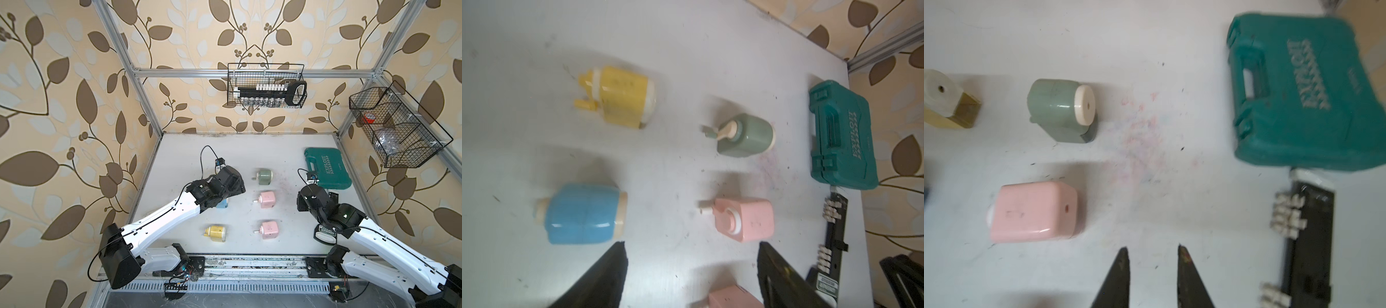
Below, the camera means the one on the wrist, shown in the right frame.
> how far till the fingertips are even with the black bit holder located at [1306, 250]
Around 0.093 metres to go.
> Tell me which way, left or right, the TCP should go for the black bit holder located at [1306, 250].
The answer is right.
